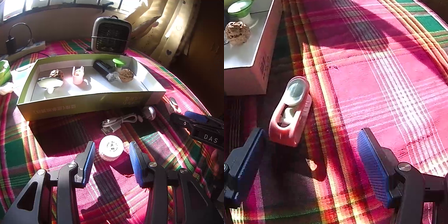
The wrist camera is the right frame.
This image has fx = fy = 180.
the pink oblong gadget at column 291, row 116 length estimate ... 50 millimetres
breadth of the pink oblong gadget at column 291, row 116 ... 22 millimetres
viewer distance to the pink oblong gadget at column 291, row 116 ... 119 millimetres
